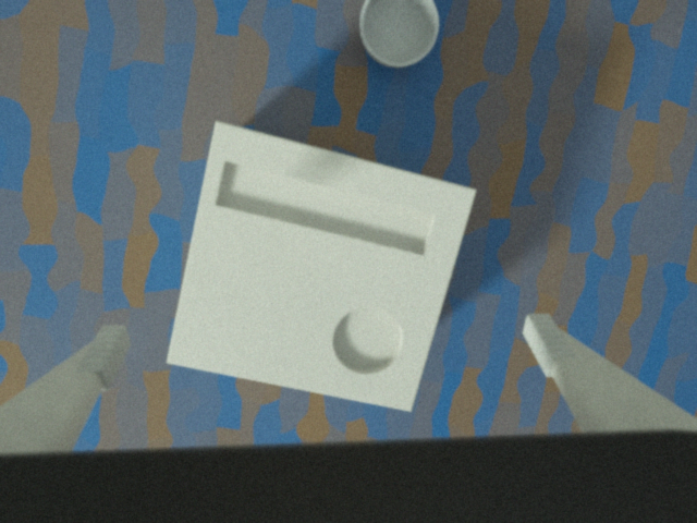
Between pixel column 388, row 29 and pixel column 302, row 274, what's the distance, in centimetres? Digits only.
10.7
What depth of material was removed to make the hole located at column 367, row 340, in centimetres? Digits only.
0.3
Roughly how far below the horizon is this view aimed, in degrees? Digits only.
78
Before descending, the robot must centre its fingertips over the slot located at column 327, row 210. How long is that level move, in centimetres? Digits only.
2.9
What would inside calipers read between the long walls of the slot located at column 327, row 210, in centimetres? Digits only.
1.5
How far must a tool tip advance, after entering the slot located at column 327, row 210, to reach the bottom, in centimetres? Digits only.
0.3
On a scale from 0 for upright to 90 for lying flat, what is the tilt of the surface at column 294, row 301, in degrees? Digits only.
90
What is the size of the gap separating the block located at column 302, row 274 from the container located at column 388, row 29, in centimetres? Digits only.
3.9
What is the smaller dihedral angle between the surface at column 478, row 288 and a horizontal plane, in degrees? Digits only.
0
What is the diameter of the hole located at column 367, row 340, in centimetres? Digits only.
2.5
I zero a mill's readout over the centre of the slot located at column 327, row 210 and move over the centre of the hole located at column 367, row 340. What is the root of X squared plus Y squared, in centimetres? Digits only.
4.8
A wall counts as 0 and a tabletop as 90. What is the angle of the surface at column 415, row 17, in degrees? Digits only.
90
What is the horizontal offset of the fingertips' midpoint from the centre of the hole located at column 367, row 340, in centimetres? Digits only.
2.3
